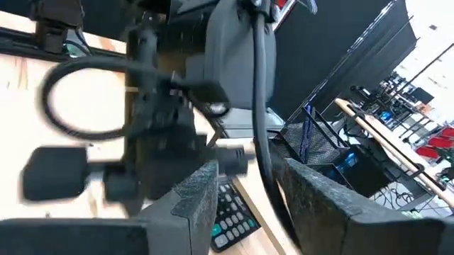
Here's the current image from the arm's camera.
relative position of the black calculator at [230, 212] wrt fingertips in gripper coords
[1] left by 0.5 cm, down by 26.4 cm, forward by 27.6 cm
[2] left by 0.5 cm, up by 26.4 cm, forward by 27.6 cm
Answer:
1
